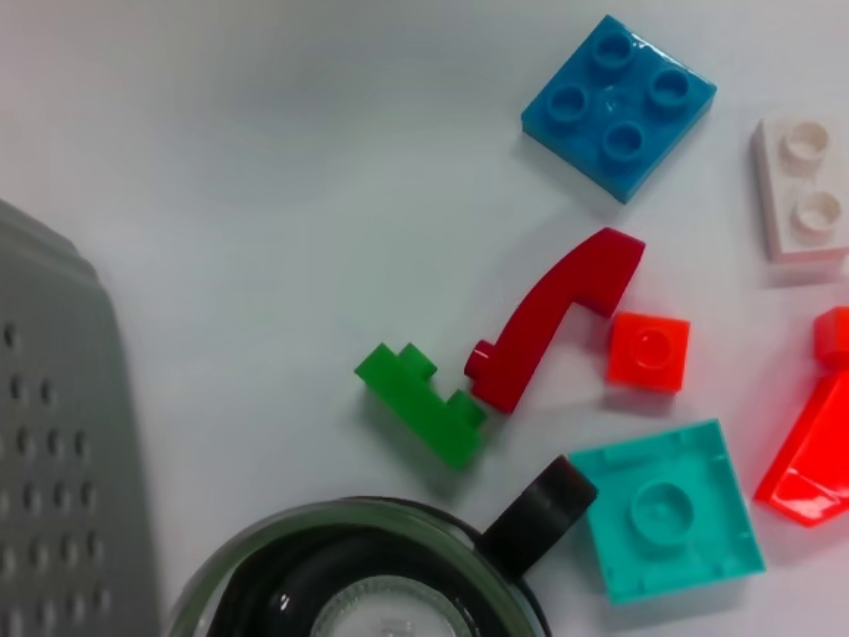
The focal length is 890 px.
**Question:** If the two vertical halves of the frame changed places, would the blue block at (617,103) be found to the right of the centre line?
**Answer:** No.

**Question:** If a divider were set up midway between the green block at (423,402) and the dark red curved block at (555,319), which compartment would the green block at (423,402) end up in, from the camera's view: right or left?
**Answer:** Left.

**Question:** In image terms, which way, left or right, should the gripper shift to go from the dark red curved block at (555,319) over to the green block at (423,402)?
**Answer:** Left.

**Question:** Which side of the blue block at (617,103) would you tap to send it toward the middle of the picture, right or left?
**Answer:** Right.

